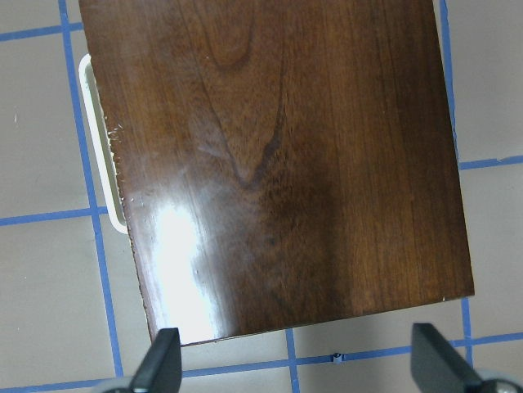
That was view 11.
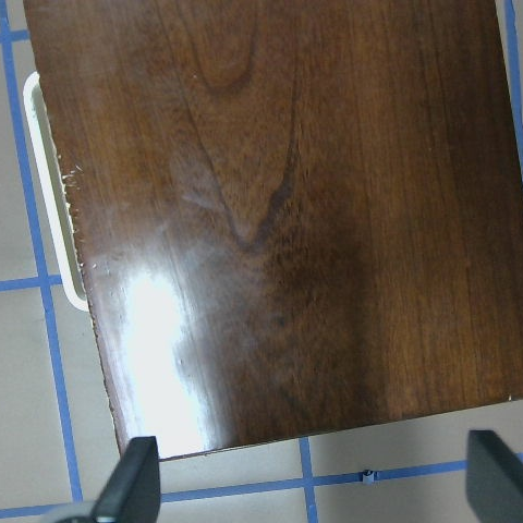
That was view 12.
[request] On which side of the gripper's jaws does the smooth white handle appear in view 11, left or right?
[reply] left
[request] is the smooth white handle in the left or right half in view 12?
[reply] left
